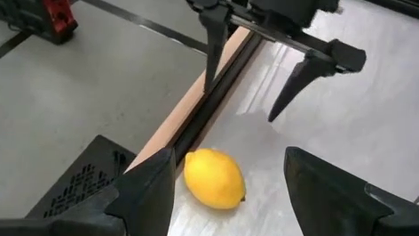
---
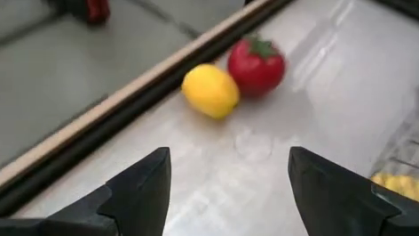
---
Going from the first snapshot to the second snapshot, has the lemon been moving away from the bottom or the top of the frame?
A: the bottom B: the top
A
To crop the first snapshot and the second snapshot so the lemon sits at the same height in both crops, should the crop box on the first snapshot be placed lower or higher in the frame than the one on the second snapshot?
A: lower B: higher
A
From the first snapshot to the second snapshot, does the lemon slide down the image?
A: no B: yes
A
